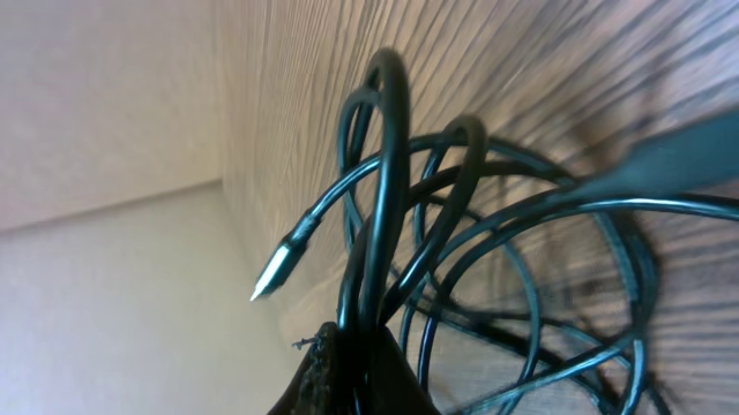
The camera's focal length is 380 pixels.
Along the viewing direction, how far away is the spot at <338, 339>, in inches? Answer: That's 3.2 inches.
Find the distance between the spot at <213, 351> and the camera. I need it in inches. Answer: The spot at <213, 351> sits about 33.7 inches away.
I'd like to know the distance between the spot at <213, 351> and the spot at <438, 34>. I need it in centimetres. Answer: About 89.3 centimetres.
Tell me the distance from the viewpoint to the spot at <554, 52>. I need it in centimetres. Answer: The spot at <554, 52> sits about 12.0 centimetres away.
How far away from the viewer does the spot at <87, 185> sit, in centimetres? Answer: Depth: 73.0 centimetres.
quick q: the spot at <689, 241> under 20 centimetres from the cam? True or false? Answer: True.
